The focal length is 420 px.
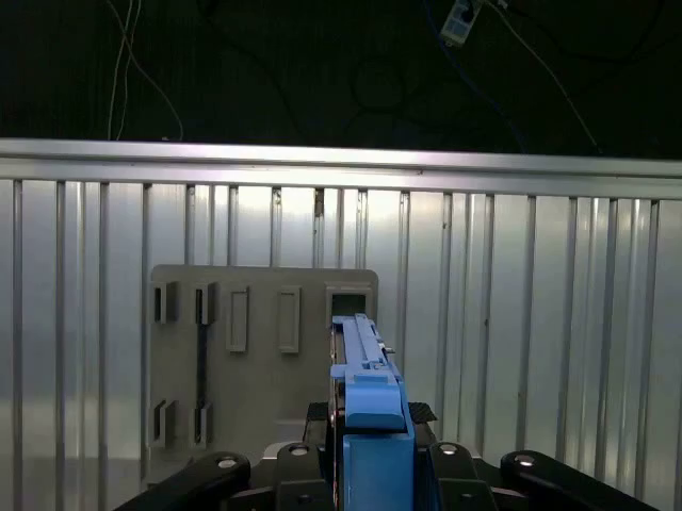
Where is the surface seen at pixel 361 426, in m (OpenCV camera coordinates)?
(0.007, 0.050, 0.126)

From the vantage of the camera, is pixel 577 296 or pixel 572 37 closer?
pixel 577 296

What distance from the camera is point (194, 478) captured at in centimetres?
10.0

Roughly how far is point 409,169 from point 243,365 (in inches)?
9.36

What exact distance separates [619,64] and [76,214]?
1439 millimetres

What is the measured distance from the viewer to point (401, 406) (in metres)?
0.128

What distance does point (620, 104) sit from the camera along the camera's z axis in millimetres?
1213

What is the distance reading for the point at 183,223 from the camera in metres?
0.392

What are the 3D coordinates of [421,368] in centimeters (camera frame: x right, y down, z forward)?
(7.8, 10.3, 39.9)

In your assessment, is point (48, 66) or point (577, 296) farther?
point (48, 66)

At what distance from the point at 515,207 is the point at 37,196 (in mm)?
444

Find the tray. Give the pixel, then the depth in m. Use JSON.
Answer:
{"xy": [261, 366], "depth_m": 0.388}

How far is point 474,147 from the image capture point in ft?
3.961

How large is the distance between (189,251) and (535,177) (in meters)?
0.332

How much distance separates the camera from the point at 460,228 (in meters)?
0.395

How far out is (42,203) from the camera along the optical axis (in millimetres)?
388

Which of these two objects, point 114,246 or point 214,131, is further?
point 214,131

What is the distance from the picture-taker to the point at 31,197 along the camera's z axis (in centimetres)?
38.8
